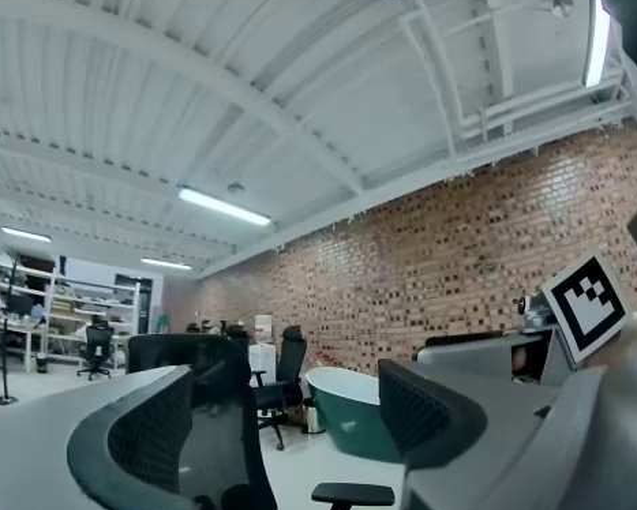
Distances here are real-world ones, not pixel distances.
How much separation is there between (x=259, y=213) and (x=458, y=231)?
2216 millimetres

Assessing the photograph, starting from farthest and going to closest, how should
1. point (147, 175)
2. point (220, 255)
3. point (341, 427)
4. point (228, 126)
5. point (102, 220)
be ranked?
point (220, 255)
point (102, 220)
point (147, 175)
point (228, 126)
point (341, 427)

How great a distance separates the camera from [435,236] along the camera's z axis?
193.8 cm

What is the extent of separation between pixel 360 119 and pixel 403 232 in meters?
1.208

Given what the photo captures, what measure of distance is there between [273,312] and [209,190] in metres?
2.083

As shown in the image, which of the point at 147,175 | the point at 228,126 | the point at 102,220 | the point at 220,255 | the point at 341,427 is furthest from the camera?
the point at 220,255

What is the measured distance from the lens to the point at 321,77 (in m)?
1.331

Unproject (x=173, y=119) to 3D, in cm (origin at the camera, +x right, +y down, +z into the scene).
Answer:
(-126.5, -126.7, 139.7)

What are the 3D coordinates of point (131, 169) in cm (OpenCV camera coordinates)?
(-220.0, -107.0, 177.2)

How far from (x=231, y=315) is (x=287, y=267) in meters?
1.836

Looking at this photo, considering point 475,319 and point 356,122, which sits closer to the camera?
point 475,319

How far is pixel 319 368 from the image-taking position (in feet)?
6.646

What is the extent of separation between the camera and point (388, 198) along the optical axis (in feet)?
7.702

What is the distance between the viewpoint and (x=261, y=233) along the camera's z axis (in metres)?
3.802

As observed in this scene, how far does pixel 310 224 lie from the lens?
3035mm

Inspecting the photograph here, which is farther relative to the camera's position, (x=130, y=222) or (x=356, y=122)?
(x=130, y=222)

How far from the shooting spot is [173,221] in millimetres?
3061

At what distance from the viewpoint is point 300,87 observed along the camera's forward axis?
55.40 inches

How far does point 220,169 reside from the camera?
215.4cm

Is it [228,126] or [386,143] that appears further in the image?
[386,143]

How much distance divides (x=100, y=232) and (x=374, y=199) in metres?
5.062

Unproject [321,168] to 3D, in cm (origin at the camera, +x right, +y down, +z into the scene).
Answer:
(4.8, -103.8, 237.8)

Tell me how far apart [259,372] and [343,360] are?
38.09 inches
